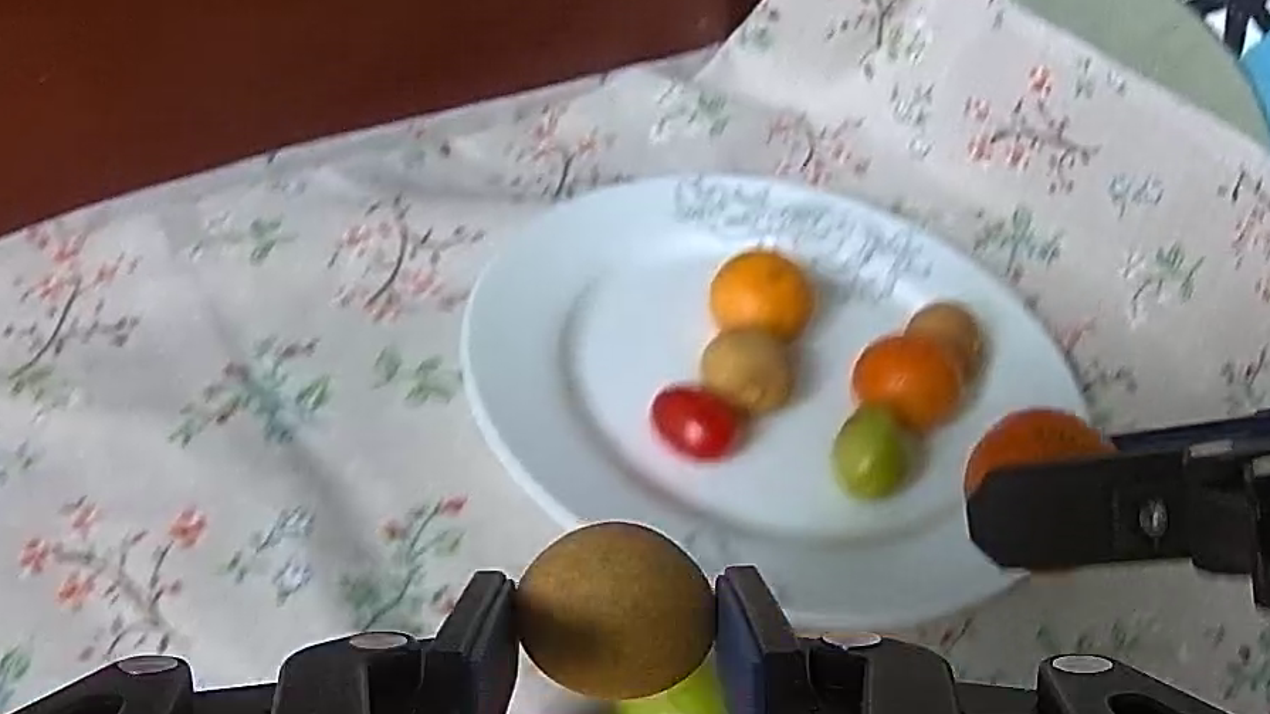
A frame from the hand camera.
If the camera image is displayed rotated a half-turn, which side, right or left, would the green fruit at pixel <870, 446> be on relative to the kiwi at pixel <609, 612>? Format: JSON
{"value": "left"}
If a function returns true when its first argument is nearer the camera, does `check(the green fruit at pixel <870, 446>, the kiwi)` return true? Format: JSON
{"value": "no"}
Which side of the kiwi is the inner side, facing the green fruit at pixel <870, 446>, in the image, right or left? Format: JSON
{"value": "right"}
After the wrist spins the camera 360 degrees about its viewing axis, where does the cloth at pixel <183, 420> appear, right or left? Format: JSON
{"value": "left"}
